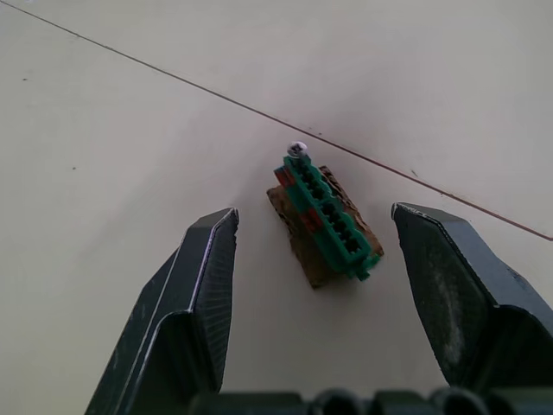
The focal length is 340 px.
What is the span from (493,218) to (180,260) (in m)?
0.108

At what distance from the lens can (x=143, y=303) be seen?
6.3 centimetres

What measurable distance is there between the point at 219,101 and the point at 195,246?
103mm

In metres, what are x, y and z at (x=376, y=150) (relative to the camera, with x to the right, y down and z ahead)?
(0.040, -0.022, 0.136)

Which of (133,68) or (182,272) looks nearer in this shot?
(182,272)

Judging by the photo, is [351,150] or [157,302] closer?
[157,302]

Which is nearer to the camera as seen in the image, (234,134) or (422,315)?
(422,315)

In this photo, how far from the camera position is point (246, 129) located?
0.149m

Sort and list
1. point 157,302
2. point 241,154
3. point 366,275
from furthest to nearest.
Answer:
point 241,154, point 366,275, point 157,302

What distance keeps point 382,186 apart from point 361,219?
0.76 inches

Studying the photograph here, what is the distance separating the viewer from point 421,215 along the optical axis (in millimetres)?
85

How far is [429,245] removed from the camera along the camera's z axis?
0.078m

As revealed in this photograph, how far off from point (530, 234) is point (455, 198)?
0.027 meters

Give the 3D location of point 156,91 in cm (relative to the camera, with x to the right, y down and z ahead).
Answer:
(-5.9, -5.6, 16.6)

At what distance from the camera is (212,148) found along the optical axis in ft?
0.479

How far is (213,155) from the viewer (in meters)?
0.144

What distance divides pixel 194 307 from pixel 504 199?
115mm

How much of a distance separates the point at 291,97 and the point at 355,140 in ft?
0.119

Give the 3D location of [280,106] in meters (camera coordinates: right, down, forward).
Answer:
(0.002, -0.044, 0.151)

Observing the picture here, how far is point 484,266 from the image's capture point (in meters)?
0.064

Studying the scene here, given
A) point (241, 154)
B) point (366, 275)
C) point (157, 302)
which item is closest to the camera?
point (157, 302)

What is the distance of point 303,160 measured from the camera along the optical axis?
11.2 cm

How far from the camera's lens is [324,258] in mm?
108
